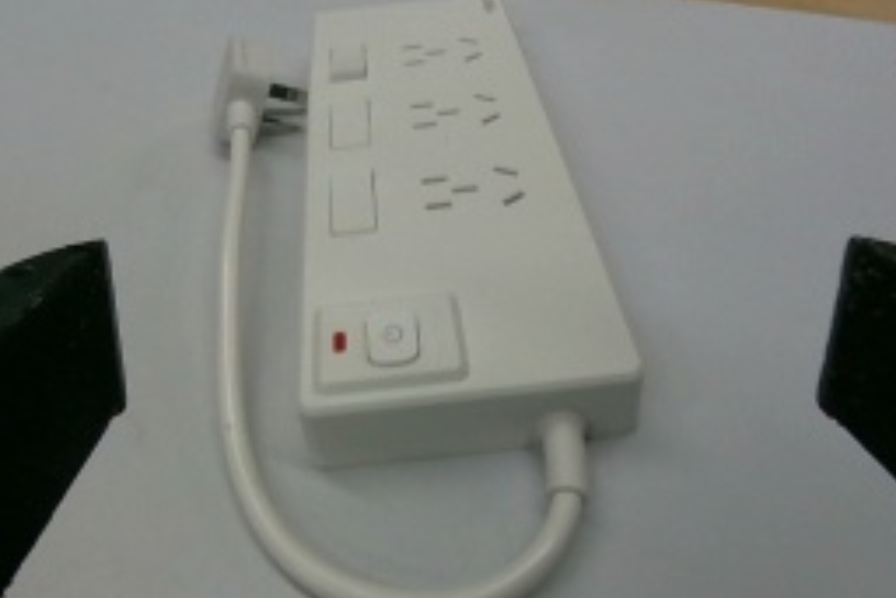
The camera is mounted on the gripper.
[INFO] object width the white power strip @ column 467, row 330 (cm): 8
